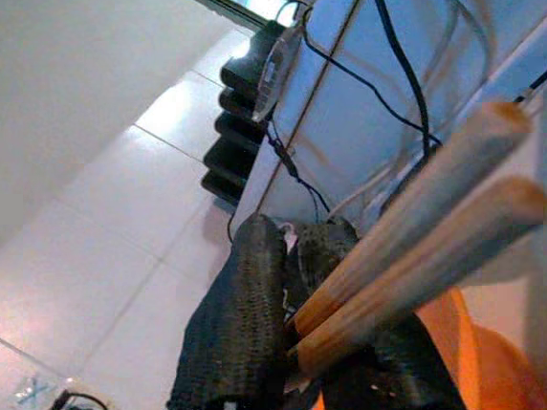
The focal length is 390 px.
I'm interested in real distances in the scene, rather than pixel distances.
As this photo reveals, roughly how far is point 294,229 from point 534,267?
462 mm

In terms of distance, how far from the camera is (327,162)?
1.882 feet

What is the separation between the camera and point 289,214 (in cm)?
74.9

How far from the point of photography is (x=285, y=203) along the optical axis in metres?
0.725

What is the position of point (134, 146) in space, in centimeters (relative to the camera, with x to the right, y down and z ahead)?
(-36.3, -15.3, 98.9)

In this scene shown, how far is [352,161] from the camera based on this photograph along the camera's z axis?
547 millimetres

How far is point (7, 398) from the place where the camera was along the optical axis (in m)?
0.681

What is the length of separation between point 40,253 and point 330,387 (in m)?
0.921

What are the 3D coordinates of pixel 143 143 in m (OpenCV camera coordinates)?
(-0.341, -0.162, 0.999)

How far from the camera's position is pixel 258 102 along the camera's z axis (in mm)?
467

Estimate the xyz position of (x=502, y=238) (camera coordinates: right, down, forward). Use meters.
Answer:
(0.031, 0.004, 0.051)

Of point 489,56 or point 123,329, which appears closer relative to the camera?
point 489,56

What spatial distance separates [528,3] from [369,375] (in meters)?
0.398

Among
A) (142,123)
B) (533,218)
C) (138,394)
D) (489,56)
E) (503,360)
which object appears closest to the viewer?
(533,218)

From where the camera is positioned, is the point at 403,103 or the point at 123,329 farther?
the point at 123,329

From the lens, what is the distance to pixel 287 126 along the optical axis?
539mm

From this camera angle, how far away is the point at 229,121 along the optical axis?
2.331 ft

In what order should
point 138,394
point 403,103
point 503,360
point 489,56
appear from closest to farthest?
1. point 503,360
2. point 489,56
3. point 403,103
4. point 138,394

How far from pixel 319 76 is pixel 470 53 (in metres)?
0.160

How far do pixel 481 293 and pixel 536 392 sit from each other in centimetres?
8.7

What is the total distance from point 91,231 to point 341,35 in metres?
0.711

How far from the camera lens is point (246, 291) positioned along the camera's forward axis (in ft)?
0.210

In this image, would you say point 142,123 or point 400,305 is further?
point 142,123
